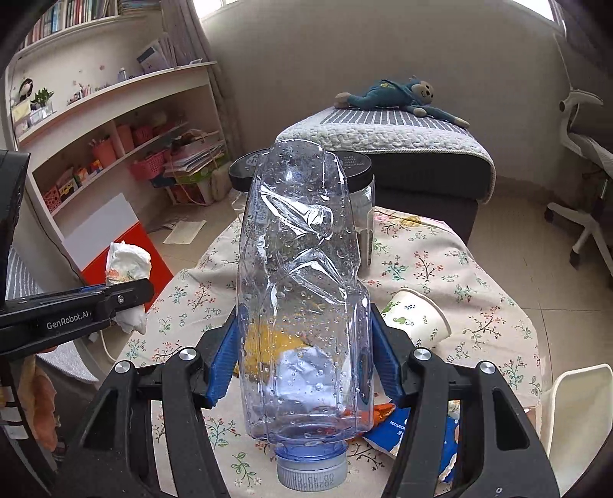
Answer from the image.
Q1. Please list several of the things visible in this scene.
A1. Bottle, gripper, paper cup, jars, table, bed, plush toy, shelves, chair

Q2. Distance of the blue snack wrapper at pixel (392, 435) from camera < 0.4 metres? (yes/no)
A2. yes

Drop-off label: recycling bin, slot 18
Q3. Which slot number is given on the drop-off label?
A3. The label specifies slot 18.

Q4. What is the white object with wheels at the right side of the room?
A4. It is an office chair.

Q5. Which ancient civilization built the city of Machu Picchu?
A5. Machu Picchu was built by the Inca civilization.

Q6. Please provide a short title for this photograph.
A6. Gripper Holding a Plastic Bottle

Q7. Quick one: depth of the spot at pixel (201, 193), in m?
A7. 1.115

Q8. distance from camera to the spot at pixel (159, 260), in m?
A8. 0.665

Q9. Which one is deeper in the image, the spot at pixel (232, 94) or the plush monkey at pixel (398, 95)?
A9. spot at pixel (232, 94)

